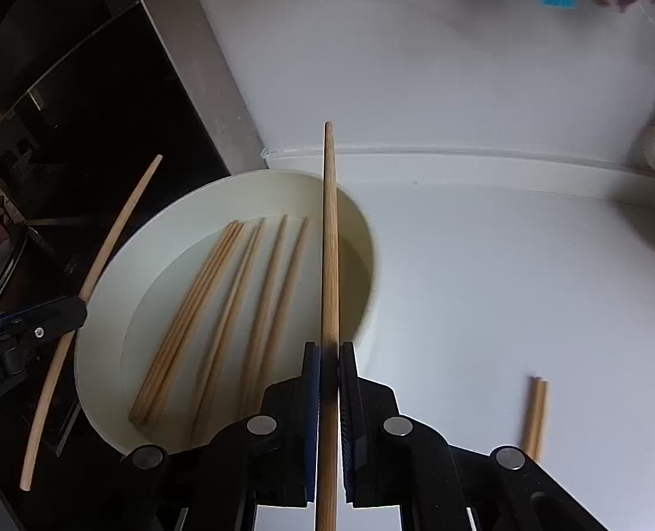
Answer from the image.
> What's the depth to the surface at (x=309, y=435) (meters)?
0.077 m.
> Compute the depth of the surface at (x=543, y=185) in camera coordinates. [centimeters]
34.0 cm.
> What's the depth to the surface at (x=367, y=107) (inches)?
14.4 in.
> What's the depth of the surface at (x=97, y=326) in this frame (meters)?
0.303 m.
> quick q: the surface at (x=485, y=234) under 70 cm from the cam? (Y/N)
Y.
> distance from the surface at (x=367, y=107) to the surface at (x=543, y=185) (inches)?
8.4 in.
